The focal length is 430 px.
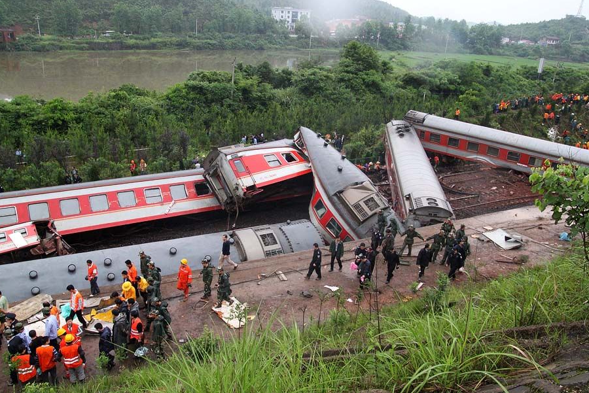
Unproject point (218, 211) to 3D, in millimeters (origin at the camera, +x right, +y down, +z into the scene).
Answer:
(-3209, 636, 18326)

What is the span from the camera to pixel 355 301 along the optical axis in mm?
10847

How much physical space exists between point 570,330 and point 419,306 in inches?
162

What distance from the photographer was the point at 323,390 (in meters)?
4.11

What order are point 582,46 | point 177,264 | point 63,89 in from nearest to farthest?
point 177,264, point 63,89, point 582,46

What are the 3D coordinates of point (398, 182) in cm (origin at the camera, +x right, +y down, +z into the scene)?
(420, -58, 1745)

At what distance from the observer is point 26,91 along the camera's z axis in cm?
3985

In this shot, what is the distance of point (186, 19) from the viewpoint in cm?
7342

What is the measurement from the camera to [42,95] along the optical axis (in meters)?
38.7

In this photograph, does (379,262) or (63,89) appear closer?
(379,262)

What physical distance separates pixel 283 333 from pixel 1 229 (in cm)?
1095

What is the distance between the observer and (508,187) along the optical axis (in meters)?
20.1

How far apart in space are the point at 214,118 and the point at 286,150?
1170 centimetres

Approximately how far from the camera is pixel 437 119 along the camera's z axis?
77.2 feet

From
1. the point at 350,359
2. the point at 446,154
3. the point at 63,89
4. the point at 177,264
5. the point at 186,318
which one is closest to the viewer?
the point at 350,359

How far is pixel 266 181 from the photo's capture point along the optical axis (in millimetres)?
16956

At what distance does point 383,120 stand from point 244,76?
40.2 ft

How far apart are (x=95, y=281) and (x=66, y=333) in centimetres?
292

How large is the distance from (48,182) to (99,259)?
8.83 meters

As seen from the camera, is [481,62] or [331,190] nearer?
[331,190]

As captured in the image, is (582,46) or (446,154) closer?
(446,154)

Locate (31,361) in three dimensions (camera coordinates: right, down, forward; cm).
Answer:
(-438, 275, 720)

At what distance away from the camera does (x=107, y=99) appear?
27.9 m
